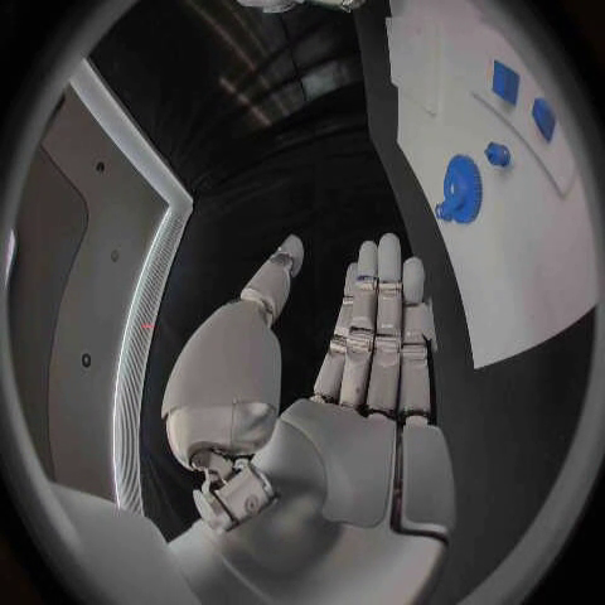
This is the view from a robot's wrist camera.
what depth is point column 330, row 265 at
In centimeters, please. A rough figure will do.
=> 74 cm
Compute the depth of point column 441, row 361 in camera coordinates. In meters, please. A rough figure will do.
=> 0.26 m
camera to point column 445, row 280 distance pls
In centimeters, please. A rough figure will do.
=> 22 cm
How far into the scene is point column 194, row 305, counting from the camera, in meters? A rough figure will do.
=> 1.04 m
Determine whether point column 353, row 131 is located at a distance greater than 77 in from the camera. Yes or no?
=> No
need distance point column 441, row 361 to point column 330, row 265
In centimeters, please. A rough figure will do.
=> 55 cm
